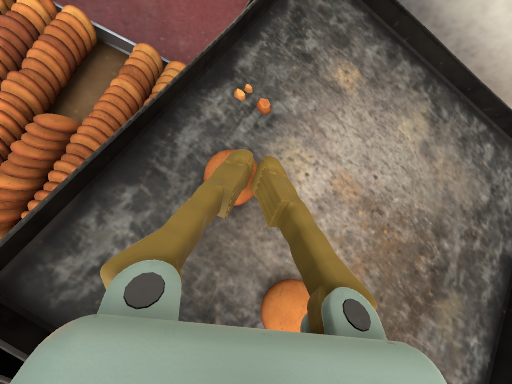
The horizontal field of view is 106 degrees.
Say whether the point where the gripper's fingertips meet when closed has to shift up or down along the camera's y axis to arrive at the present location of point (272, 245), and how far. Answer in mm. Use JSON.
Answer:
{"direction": "down", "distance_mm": 60}

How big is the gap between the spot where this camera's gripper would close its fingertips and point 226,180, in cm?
3.8

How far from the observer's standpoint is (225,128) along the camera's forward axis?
0.558ft

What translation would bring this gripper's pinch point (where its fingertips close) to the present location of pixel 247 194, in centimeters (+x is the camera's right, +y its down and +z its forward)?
(-0.5, 1.7, 2.1)

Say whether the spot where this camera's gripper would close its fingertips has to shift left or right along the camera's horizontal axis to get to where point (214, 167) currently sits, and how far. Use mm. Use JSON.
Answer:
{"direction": "left", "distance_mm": 30}

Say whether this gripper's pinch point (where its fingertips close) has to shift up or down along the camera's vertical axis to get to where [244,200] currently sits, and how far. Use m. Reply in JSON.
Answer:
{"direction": "down", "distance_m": 0.022}

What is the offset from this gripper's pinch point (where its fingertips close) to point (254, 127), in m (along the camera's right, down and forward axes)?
(0.001, -0.044, 0.042)

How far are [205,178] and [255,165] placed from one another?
1.67 inches

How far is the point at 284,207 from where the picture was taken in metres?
0.10

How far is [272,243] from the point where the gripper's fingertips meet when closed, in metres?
0.07

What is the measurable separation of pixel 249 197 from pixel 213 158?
43 millimetres

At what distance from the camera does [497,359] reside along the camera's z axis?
19.4 centimetres

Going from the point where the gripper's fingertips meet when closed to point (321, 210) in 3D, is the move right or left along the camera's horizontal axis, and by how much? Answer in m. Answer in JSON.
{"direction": "right", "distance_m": 0.063}

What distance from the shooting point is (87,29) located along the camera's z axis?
0.28 meters

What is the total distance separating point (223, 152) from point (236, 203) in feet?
0.14

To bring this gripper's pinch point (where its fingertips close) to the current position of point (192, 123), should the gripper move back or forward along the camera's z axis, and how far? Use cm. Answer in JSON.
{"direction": "forward", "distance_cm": 2.9}

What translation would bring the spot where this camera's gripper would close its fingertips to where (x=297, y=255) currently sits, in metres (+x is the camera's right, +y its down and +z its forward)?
(0.022, 0.045, -0.043)

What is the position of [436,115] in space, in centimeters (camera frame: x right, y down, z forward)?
(21.8, -9.2, 23.3)

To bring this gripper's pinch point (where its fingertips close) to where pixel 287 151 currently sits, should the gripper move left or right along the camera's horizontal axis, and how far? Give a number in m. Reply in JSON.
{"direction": "right", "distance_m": 0.032}

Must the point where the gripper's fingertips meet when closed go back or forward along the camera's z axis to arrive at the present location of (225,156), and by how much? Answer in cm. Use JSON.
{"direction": "forward", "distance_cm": 2.1}
